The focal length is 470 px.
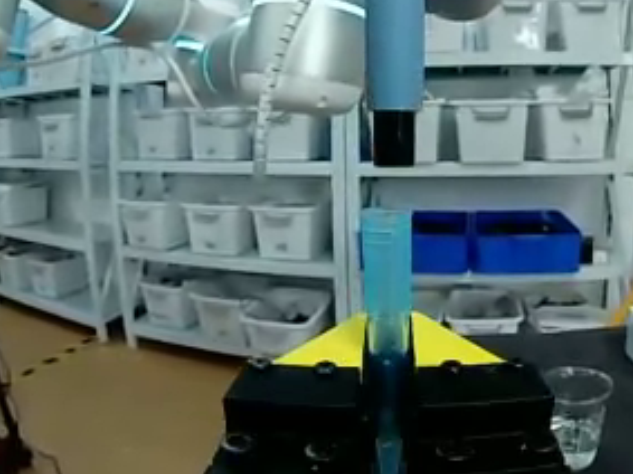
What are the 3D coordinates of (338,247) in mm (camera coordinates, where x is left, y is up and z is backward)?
(-89, -40, -1899)

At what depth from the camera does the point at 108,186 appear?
264.0 centimetres

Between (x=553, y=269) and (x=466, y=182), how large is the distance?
0.727m

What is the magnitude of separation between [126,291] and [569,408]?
7.651 ft

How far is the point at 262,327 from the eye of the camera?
1.886m

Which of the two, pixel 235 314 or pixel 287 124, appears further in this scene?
pixel 235 314

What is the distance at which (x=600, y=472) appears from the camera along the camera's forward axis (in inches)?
12.74

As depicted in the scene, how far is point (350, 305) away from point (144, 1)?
156.6 cm

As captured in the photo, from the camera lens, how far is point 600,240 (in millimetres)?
2018

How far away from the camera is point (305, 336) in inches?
73.44

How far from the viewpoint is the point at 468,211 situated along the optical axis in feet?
7.264

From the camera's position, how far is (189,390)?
6.329 ft

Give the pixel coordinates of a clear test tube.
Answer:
[383, 405]

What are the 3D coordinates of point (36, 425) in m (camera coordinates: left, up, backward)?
(1.111, -0.788, -1.516)

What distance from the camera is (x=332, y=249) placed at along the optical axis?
2.095m

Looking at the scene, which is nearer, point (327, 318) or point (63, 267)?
point (327, 318)

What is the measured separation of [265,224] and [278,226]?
0.063 m

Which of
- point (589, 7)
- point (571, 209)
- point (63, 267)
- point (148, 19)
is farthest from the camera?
point (63, 267)
